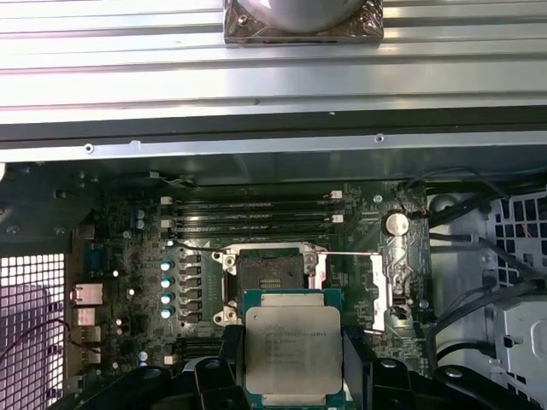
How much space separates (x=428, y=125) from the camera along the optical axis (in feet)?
0.52

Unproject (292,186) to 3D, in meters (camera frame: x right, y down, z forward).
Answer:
(0.019, -0.020, 0.306)

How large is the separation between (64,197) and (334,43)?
28.3 centimetres

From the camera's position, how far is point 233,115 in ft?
0.52

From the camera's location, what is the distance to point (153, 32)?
1.139 ft

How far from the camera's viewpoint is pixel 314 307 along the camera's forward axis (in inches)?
6.01

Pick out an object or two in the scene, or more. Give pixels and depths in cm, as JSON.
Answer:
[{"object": "cpu cover", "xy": [380, 291], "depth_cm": 29.8}, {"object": "thin locking lever", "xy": [346, 253], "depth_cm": 30.1}]

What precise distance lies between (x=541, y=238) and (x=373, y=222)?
123 millimetres

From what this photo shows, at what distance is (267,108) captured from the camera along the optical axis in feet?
1.10

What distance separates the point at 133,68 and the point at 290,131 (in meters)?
0.26

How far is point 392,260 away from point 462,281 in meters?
0.07

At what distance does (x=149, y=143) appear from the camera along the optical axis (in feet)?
0.53

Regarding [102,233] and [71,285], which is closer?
[71,285]

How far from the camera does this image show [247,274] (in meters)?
0.30

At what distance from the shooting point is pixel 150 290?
303 millimetres

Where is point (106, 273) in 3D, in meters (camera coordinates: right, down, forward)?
(-0.148, 0.058, 0.302)

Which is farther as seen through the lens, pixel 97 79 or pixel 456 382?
pixel 97 79

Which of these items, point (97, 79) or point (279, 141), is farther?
point (97, 79)
